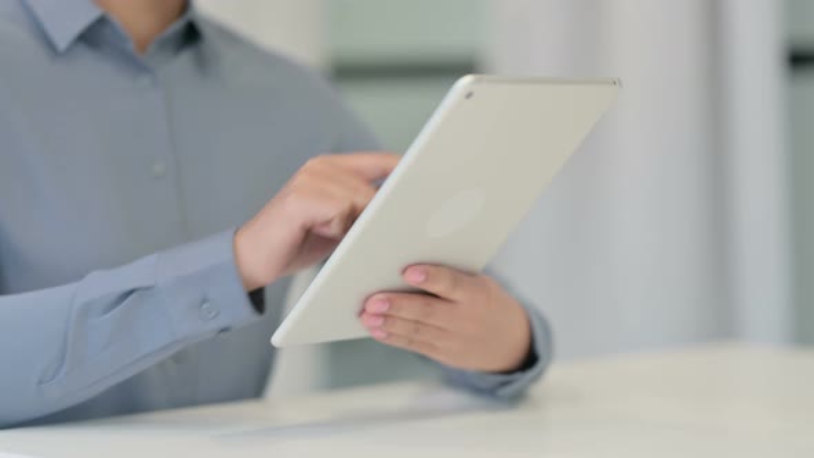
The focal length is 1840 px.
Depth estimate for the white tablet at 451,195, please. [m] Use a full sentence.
The white tablet at 451,195 is at a depth of 1.230 metres.

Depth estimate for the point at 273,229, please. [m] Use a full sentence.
The point at 273,229 is at a depth of 1.243 metres.

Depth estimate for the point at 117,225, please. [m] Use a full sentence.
The point at 117,225 is at a depth of 1.419 metres.

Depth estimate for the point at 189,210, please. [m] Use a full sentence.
The point at 189,210 is at a depth of 1.479 metres.

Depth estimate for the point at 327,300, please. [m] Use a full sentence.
The point at 327,300 is at a depth of 1.231 metres.

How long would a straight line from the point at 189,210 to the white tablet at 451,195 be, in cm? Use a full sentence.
In the real scene, the point at 189,210 and the white tablet at 451,195 are separated by 32.2 centimetres, point to point.

